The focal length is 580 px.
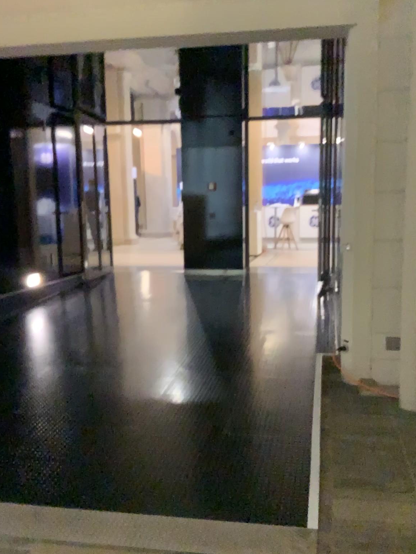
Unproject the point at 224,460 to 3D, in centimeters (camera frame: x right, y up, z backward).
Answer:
(10, -108, -343)

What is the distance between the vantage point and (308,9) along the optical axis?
15.4 feet

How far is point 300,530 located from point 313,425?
1.25 m

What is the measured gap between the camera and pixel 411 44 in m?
4.11

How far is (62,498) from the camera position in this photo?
10.3 ft

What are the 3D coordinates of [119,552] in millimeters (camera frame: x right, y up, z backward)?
(-401, -1245, -2631)

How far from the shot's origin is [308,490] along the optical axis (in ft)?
10.3

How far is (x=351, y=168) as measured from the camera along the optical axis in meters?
4.83

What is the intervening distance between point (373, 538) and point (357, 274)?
2561mm

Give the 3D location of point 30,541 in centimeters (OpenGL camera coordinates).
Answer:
(-83, -124, -273)

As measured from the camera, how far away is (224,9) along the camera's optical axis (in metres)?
4.83

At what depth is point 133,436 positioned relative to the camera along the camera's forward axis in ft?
12.5

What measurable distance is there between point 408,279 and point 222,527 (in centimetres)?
236

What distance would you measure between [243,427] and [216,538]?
1208mm

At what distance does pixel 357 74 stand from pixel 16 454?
3.79 m

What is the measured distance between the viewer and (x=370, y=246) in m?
4.79

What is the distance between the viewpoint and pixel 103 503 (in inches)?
120
